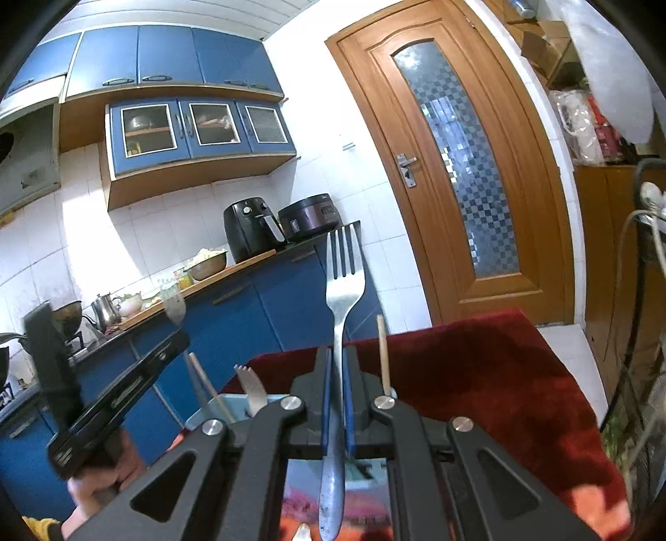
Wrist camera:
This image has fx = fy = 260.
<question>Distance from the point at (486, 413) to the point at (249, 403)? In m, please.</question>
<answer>around 0.239m</answer>
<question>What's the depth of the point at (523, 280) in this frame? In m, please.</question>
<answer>around 1.019m</answer>
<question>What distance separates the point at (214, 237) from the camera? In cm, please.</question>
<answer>around 126.0cm</answer>
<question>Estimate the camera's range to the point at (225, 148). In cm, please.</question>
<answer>around 100.8cm</answer>
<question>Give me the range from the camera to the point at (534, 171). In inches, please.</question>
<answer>around 31.3in</answer>
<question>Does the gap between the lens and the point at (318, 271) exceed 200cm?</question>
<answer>no</answer>
